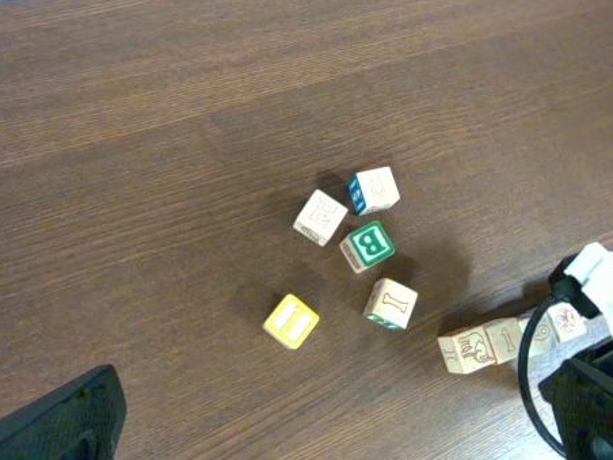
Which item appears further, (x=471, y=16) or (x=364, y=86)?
(x=471, y=16)

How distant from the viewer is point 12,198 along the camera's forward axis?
0.348 meters

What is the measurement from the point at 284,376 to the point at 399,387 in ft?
0.309

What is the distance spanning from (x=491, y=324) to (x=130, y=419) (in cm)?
28.1

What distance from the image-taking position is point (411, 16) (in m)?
0.453

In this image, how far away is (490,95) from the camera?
1.449 ft

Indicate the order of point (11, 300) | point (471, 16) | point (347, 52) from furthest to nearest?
point (471, 16), point (347, 52), point (11, 300)

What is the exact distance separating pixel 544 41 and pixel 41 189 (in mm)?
520

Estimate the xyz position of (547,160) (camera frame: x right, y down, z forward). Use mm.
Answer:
(247, -71, 432)

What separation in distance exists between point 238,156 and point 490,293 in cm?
25.4

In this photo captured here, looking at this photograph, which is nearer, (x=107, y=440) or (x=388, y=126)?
(x=107, y=440)

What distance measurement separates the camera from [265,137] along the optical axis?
392 millimetres

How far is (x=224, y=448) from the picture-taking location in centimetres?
32.3

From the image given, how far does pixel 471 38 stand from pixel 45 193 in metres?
0.429

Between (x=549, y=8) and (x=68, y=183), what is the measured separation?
535 millimetres

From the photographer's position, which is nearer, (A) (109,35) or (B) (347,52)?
(A) (109,35)

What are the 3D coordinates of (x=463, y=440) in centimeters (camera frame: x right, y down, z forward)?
(12.8, 17.2, 34.8)

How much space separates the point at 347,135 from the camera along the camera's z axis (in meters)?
0.405

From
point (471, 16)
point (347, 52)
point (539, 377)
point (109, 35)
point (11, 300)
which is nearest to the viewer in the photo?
point (11, 300)

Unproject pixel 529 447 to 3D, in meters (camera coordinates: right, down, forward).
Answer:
(0.188, 0.183, 0.353)

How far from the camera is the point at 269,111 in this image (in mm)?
399

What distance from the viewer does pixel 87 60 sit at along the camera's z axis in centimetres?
38.6

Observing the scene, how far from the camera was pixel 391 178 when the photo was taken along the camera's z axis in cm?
36.5
